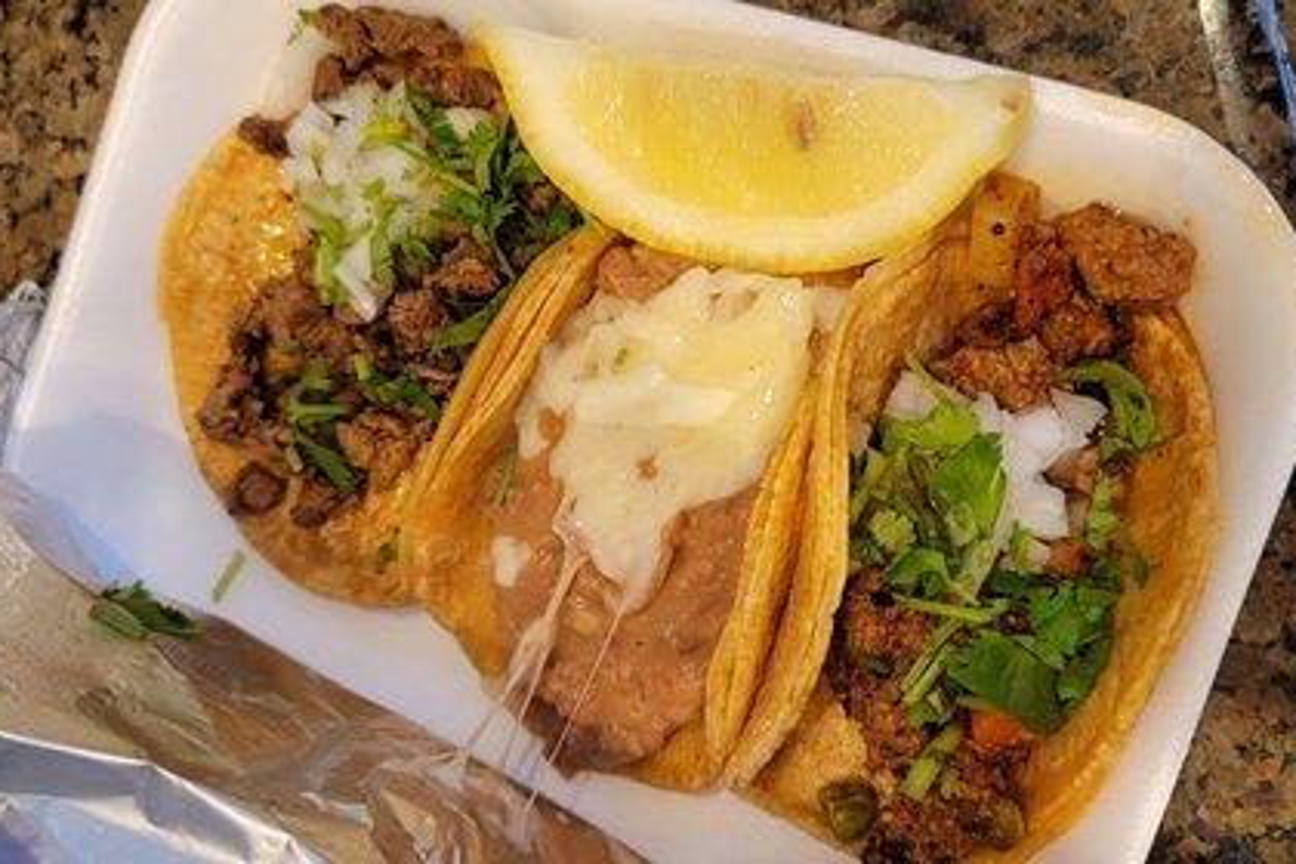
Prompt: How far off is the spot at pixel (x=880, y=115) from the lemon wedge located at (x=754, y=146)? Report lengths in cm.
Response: Roughly 2.1 centimetres in a straight line.

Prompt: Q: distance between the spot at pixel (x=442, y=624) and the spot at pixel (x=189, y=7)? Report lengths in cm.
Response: 11.3 centimetres

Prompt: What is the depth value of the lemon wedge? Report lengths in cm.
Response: That's 44.5 centimetres.

